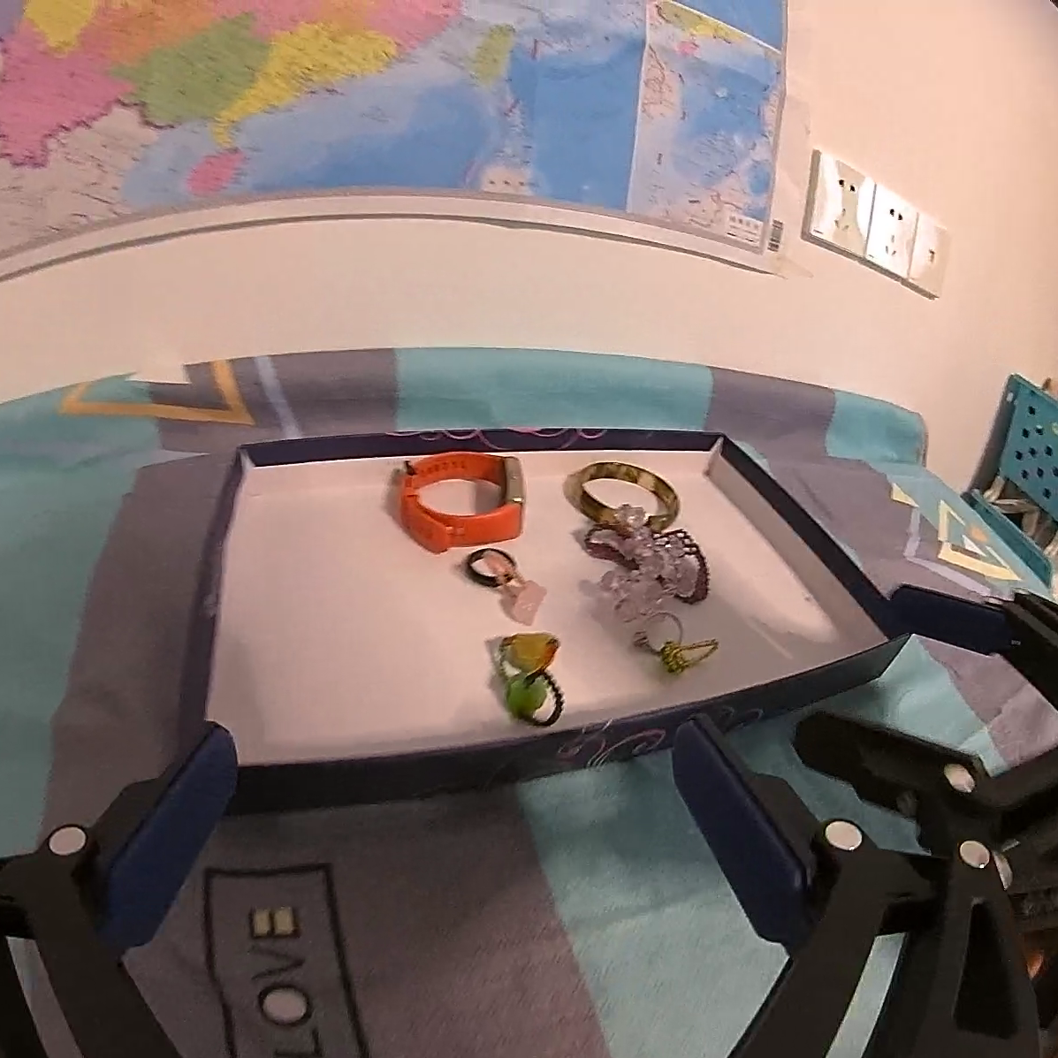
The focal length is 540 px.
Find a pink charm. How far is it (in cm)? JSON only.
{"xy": [519, 596], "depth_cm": 22.1}
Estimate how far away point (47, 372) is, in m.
0.293
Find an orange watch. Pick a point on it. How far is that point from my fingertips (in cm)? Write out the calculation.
Where the fingertips would meet: pixel (452, 712), depth ≈ 13.1 cm
Orange watch: pixel (430, 529), depth ≈ 24.4 cm
Forward = object depth - fingertip depth = 24.4 - 13.1 = 11.3 cm
Right of the fingertips ≈ -1.0 cm
Down from the fingertips ≈ -5.3 cm
Straight-line distance = √(forward² + right² + down²) = √(11.3² + (-1.0)² + (-5.3)²) = 12.5 cm
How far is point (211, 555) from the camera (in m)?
0.200
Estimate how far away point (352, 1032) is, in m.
0.102
